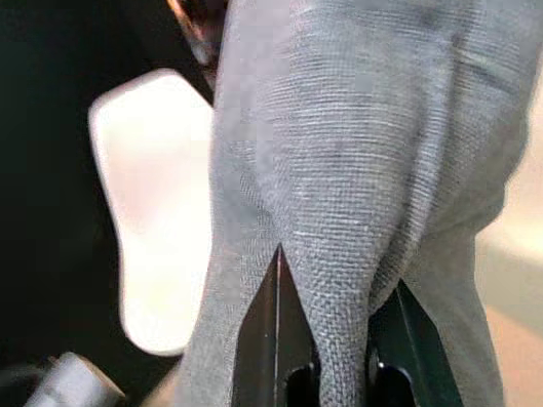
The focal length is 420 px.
Quick one: depth of the grey fabric near [371, 138] (centimeters)? Number only. Answer: 7.0
What's the camera's distance to pixel [480, 106] (centimeters)? Number only. Answer: 8.2
Tell me the distance from the viewpoint to pixel [376, 121]. Give it in centimeters. Number only. Answer: 7.1
Estimate the distance between the camera and pixel [332, 163]. Give it in centimeters. Number only. Answer: 7.0
Would pixel [322, 70] be more than 10 cm from the camera in this shot? (yes/no) Answer: no
is the camera less than 5.2 cm away from pixel [514, 31]
(yes/no) Answer: no
i need the depth for pixel [318, 332]
Give it in centimeters. Number only. Answer: 6.7
